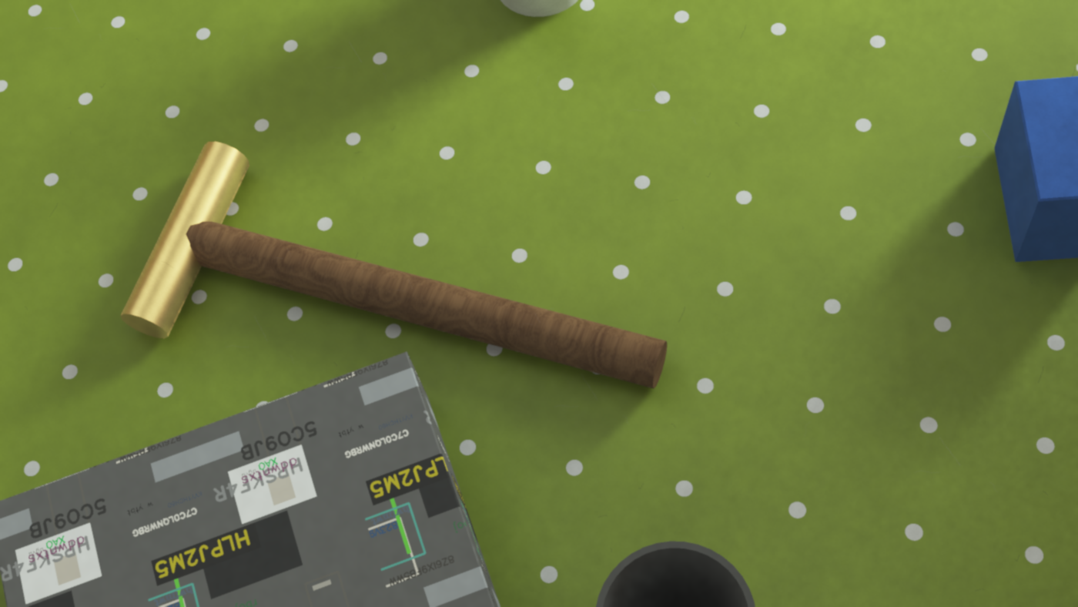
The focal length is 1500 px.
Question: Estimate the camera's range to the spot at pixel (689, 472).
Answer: 74.4 cm

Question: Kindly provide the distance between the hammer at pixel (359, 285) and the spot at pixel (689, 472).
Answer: 19.6 cm

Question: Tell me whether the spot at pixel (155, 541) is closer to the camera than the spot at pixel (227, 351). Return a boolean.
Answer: true

